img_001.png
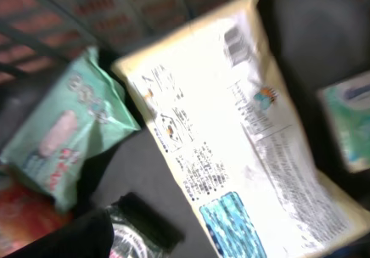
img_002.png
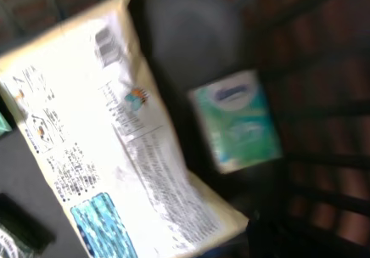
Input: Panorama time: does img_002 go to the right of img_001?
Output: Yes
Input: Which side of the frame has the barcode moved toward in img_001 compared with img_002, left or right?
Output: Right
